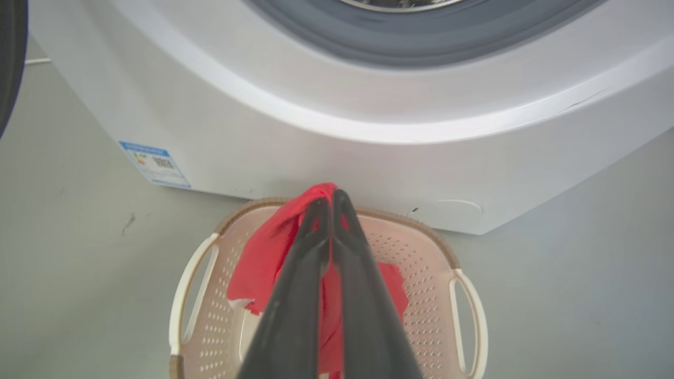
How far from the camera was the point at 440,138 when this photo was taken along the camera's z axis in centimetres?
27.9

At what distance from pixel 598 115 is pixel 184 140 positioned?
44.9 cm

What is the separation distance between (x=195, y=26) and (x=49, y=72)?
65.0 centimetres

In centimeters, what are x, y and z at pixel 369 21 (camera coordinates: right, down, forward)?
(3.2, -14.9, 23.4)

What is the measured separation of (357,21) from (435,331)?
0.359 meters

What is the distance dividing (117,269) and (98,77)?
1.001ft

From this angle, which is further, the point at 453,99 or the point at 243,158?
the point at 243,158

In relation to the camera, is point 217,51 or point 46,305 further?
point 46,305

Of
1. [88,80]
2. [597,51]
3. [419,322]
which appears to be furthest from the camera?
[419,322]

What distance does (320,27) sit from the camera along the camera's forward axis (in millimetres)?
215

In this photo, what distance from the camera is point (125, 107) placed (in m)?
0.290

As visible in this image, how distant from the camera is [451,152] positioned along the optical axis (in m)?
0.292

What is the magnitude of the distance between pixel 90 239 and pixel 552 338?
2.634ft

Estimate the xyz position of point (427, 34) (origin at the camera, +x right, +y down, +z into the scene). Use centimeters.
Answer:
(7.6, -12.3, 20.9)

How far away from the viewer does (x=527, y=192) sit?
344 mm

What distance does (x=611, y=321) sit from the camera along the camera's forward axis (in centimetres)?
45.4

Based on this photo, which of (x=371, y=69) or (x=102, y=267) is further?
(x=102, y=267)

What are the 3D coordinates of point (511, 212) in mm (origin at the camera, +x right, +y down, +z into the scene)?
(275, 45, 398)

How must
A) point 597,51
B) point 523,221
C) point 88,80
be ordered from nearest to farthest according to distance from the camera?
point 597,51
point 88,80
point 523,221

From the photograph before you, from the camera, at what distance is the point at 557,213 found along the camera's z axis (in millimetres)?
575

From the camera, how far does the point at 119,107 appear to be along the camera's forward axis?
0.956ft

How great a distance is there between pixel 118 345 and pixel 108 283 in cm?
9.4

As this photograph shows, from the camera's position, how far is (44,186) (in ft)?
1.484
